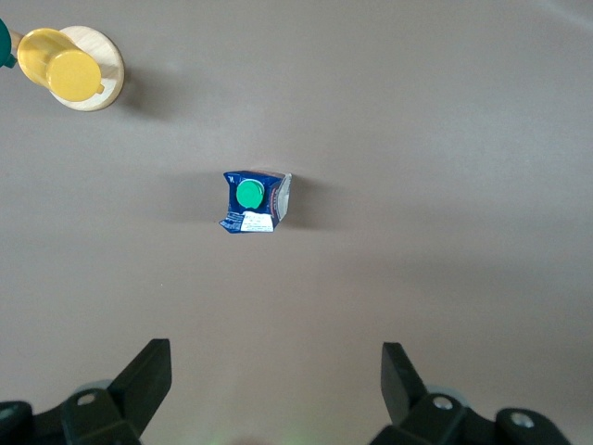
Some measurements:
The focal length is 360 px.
Query: depth check: pixel <523, 46> vs pixel <80, 427>, which is farther
Result: pixel <523, 46>
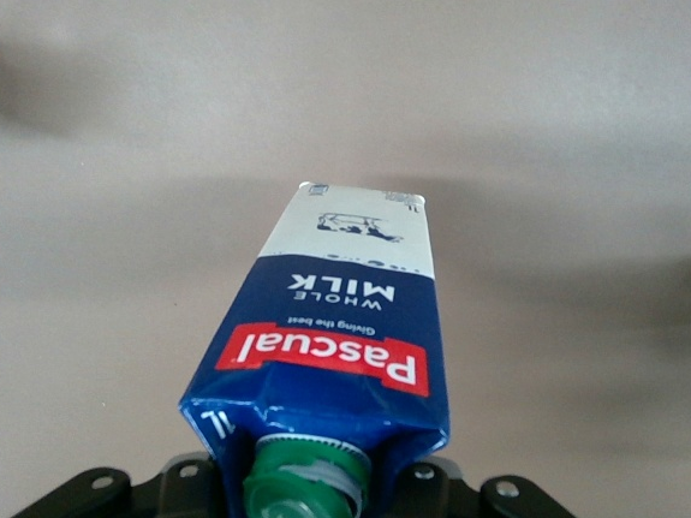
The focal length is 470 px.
Query: depth check: pixel <613, 140> vs pixel <316, 500>, which is farther
Result: pixel <613, 140>
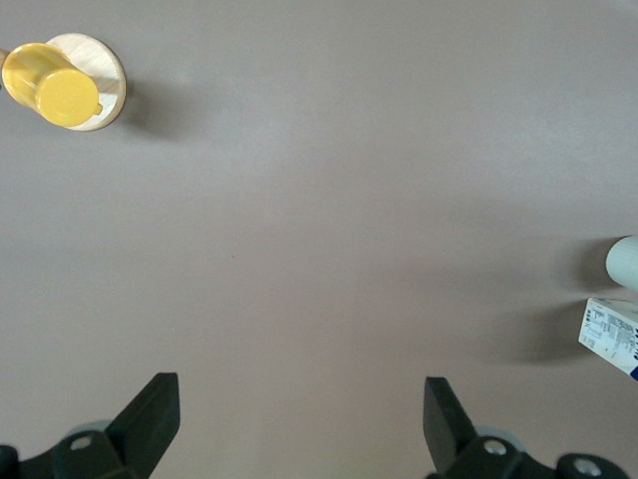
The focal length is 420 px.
Query: depth check: pixel <119, 445> vs pixel <514, 78>, which is farther
Result: pixel <514, 78>
